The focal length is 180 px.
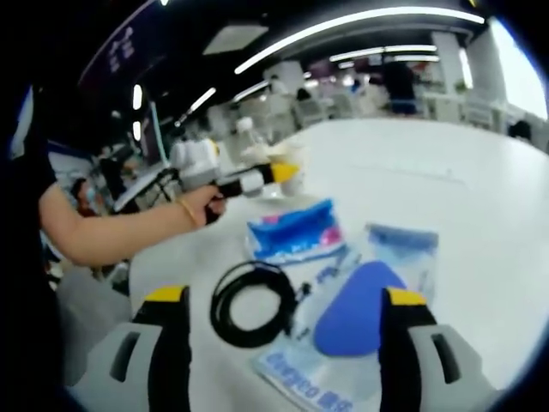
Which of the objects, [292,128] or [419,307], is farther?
[292,128]

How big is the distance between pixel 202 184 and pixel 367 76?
3237 millimetres

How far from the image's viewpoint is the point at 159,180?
53.6 cm

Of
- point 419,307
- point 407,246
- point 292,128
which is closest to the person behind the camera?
point 419,307

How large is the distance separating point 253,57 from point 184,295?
4.938 meters

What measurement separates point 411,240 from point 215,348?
253mm

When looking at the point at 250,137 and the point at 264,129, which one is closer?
the point at 250,137

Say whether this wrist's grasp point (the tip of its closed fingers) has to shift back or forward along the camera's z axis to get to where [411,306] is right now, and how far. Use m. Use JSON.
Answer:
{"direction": "back", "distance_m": 0.061}

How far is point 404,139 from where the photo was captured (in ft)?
1.513

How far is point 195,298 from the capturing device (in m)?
0.224

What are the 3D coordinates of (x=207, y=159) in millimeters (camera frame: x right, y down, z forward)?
(-110, -73, 243)

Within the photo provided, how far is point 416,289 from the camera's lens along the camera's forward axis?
0.429 ft

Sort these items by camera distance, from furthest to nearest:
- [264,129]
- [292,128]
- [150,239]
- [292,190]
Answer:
[292,128] > [264,129] > [292,190] > [150,239]

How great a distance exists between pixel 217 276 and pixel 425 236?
0.931 ft

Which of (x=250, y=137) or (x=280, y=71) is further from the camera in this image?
(x=280, y=71)

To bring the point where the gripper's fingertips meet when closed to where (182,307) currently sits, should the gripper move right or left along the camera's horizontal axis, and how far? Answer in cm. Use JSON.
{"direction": "left", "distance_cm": 6.4}

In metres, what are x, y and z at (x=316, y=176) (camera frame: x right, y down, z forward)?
(0.081, -0.078, 0.420)

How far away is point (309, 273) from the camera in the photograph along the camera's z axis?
210 mm

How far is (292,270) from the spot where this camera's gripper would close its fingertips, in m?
0.097

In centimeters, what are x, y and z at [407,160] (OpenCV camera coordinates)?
(30.0, -11.9, 35.4)

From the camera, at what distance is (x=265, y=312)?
181mm

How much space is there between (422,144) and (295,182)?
0.430 metres

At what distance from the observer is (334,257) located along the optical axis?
0.712ft

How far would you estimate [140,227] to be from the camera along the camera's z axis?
20.3 cm

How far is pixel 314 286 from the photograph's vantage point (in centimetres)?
19.3

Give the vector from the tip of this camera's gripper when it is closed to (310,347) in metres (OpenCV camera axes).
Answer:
(0.015, 0.071, 0.004)

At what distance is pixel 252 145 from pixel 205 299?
0.928ft
